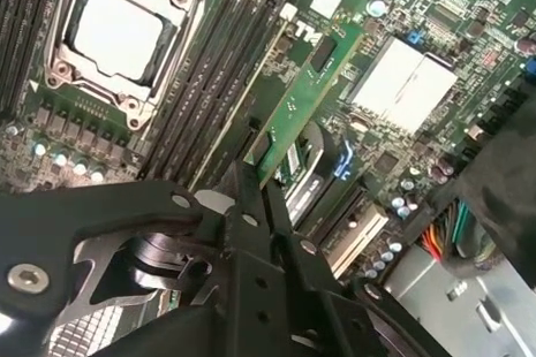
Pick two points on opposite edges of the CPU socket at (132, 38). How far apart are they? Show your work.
Physical size ≈ 7.7 cm
Endpoints: (55, 16), (186, 55)
Apparent size = √((186 - 55)² + (55 - 16)²) = 137 px
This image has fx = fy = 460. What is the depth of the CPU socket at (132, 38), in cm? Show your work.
Distance = focal length × physical size / apparent size = 460 × 7.7 / 137 = 25.9 cm
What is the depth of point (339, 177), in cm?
28.6
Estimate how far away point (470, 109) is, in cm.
27.3
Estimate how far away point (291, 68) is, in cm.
26.9
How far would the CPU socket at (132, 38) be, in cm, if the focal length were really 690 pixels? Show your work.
Distance = focal length × physical size / apparent size = 690 × 7.7 / 137 = 38.8 cm
